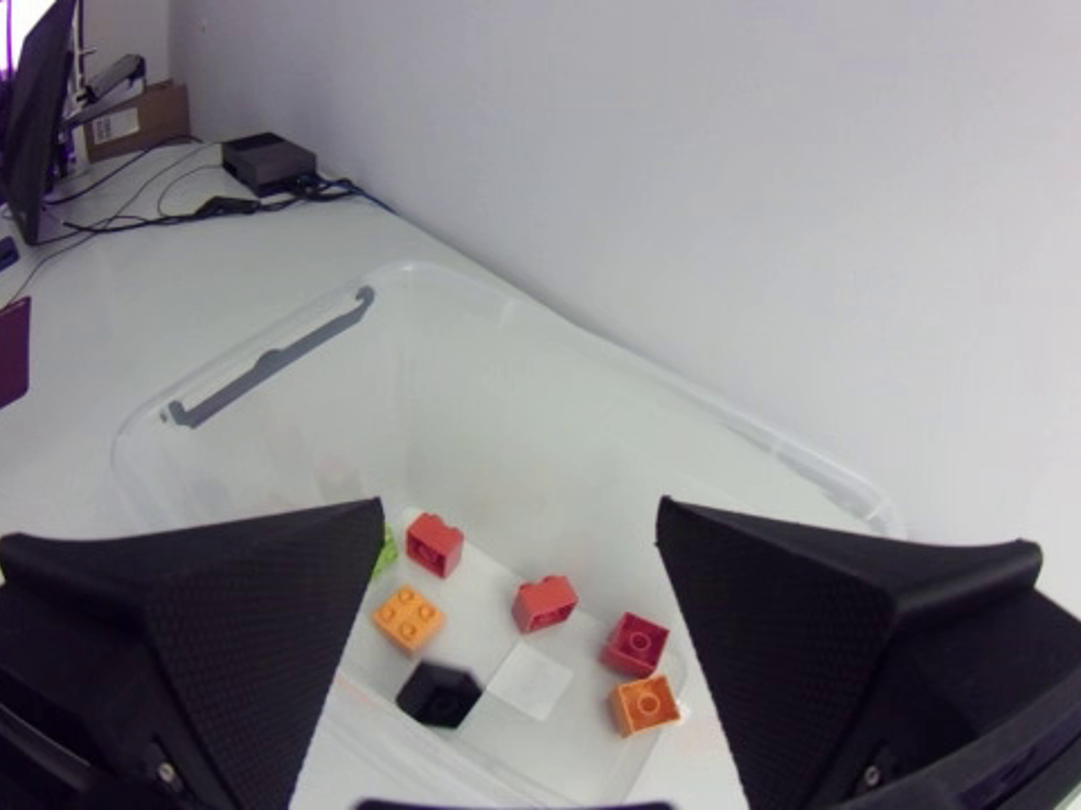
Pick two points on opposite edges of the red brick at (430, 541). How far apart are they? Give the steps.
True size ≈ 3.9 cm
Edges: (406, 525), (458, 560)
Size in the image = √((458 − 406)² + (560 − 525)²) = 63 px
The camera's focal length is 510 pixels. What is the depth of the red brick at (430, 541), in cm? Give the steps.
Distance from the camera = focal length × true size / size in the image = 510 × 3.9 / 63 = 31.6 cm
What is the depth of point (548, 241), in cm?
56.3
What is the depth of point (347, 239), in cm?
65.2
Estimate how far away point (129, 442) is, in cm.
14.7
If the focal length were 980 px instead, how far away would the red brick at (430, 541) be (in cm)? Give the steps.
Distance from the camera = focal length × true size / size in the image = 980 × 3.9 / 63 = 60.7 cm
